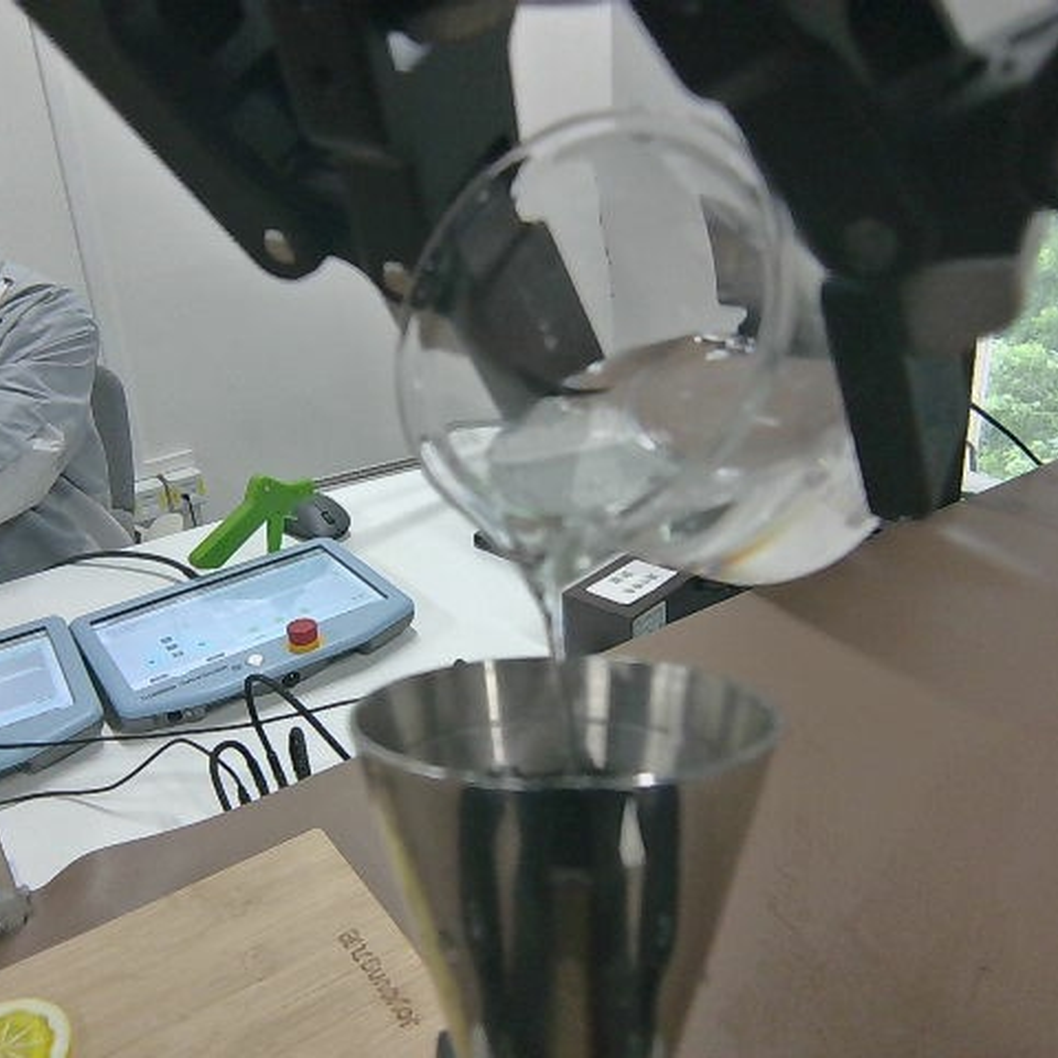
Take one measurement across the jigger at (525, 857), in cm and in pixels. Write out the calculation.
True span ~ 3.7 cm
Endpoints: (389, 857), (739, 857)
Span in the image = 739 - 389 = 350 px
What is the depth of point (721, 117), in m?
0.113
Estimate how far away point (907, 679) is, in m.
0.727
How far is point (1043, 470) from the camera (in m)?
1.050
